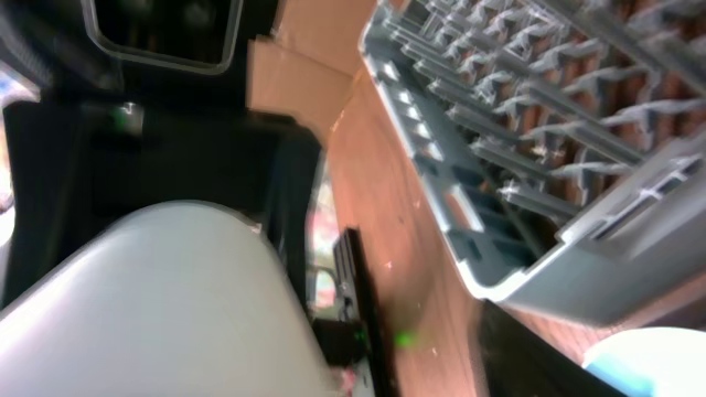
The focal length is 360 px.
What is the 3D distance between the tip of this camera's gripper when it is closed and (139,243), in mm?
55

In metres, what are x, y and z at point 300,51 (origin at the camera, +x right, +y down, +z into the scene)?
(-0.104, -0.309, 0.757)

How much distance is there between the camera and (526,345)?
6.8 cm

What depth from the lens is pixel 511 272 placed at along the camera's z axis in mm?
251

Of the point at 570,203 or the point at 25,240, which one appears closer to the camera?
the point at 25,240

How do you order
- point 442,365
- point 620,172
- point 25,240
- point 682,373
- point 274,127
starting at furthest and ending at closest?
point 442,365
point 620,172
point 682,373
point 274,127
point 25,240

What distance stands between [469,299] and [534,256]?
0.100 meters

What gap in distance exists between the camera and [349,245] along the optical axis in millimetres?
596

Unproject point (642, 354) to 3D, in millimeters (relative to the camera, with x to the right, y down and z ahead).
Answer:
(158, 85, 192)

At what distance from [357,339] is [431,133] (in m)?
0.279

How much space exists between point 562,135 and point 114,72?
31.5 centimetres

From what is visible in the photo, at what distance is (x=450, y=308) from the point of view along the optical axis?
0.379 metres

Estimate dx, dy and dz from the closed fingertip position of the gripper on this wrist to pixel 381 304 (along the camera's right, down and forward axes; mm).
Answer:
(44, 116, 404)

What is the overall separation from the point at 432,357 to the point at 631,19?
13.76 inches

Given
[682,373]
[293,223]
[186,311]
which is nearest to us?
[186,311]

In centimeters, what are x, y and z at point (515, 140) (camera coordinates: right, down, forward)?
(15.4, -5.2, 33.2)

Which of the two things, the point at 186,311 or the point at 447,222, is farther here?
the point at 447,222

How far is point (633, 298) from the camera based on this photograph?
0.712 ft

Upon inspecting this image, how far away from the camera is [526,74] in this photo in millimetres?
344

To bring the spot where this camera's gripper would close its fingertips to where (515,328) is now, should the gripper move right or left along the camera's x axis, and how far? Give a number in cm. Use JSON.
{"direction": "right", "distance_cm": 3.5}

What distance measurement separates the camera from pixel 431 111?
1.430 ft

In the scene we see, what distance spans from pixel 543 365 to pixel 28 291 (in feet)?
0.373

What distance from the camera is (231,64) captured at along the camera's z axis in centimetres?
13.0

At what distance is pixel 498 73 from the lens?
14.68 inches

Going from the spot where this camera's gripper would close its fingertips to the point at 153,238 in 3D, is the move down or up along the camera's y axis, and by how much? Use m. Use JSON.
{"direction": "up", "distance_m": 0.025}

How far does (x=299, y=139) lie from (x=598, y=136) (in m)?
0.173

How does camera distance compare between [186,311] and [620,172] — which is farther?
[620,172]
